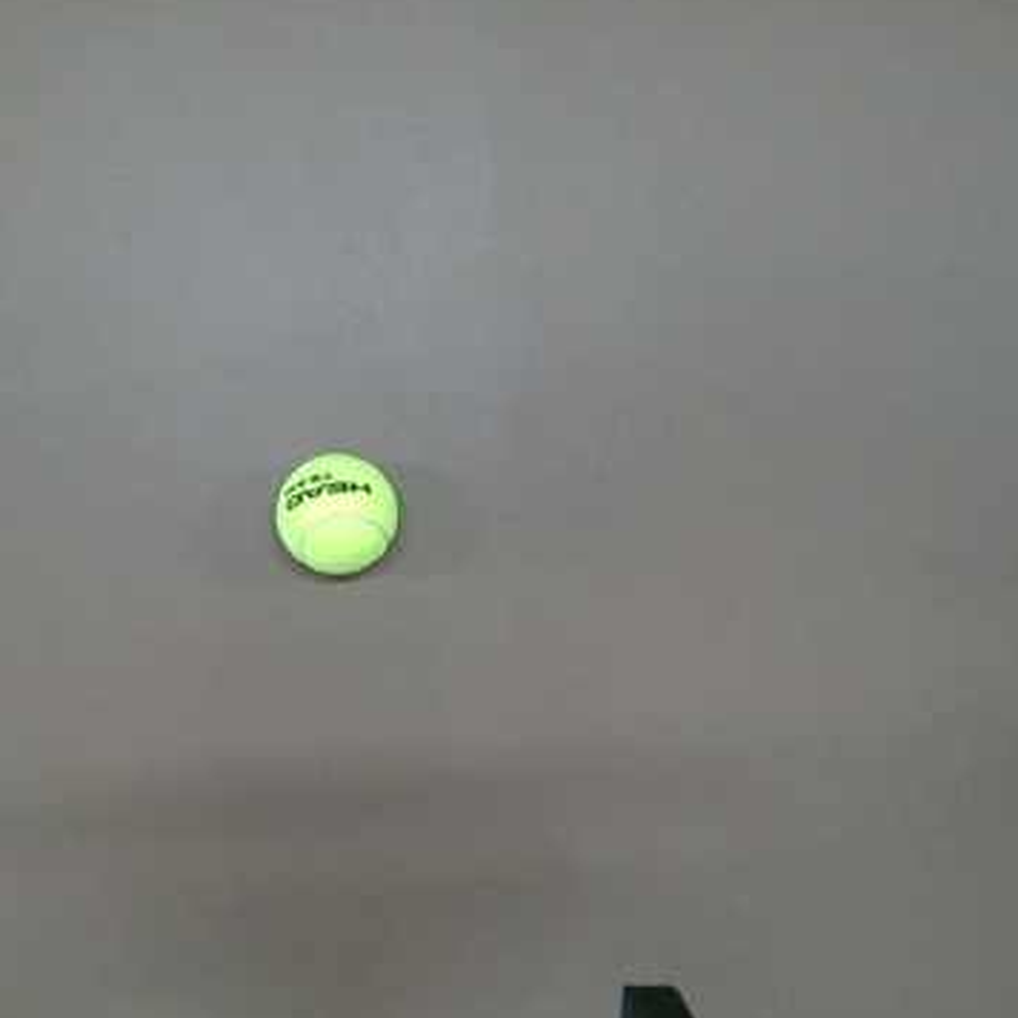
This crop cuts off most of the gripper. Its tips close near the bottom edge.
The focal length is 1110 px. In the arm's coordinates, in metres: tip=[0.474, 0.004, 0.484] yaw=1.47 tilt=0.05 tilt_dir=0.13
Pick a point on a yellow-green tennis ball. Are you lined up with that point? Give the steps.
Yellow-green tennis ball: pixel (338, 504)
Where the gripper would land: (341, 581)
Error right in the picture: about -0.001 m
Error up in the picture: about 0.046 m
Picture right, in the arm's axes = (cos(yaw), sin(yaw)) = (cos(1.47), sin(1.47)) = (0.101, 0.995)
Picture up, in the arm's axes = (-sin(yaw), cos(yaw)) = (-0.995, 0.101)
Move = error right * picture right + error up * picture up = -0.001 * (0.101, 0.995) + 0.046 * (-0.995, 0.101) = (-0.046, 0.004) m
New position = tip + move = (0.474, 0.004) + (-0.046, 0.004) = (0.428, 0.008) m
Length of the move = sqrt((-0.046)^2 + 0.004^2) = 0.046 m
Lined up (within 0.02 m)? 0.046 >= 0.02, so no
